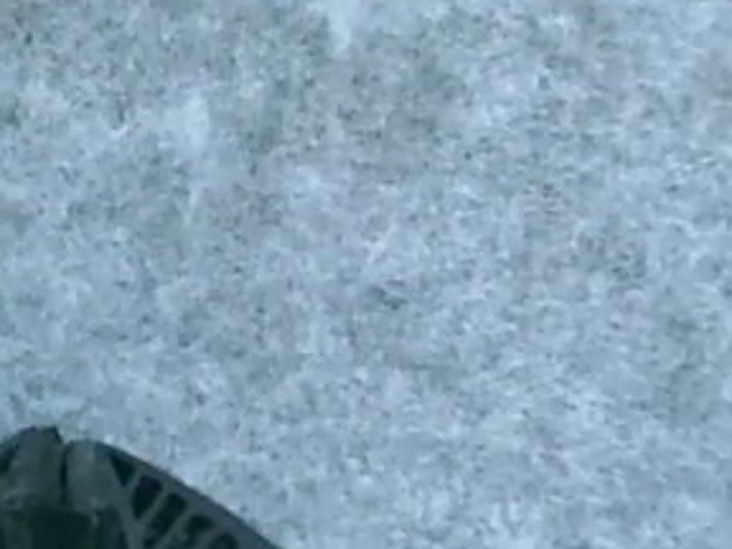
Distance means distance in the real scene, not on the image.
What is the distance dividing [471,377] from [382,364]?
11 millimetres

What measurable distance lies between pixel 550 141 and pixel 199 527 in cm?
6.9

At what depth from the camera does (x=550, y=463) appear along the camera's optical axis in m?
0.142

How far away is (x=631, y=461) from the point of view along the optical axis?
142 millimetres

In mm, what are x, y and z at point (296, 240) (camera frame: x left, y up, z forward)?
(9, 4, 144)

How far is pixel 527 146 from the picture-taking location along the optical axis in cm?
14.7

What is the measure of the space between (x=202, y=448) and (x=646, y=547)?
54 mm

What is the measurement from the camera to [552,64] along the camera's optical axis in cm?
14.9

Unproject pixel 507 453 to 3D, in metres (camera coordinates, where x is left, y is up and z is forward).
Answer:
(-0.017, -0.022, 0.142)

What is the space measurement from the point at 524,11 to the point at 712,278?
0.040 m

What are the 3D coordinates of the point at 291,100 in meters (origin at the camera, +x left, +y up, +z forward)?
(0.010, 0.022, 0.147)

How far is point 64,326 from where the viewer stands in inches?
5.58

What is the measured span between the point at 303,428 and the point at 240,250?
0.024m

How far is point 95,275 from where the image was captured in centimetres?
14.3

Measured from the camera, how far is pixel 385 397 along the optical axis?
14.2 cm

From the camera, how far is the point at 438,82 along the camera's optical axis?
0.486 ft

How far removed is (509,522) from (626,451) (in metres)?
0.016

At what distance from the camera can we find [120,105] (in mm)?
146
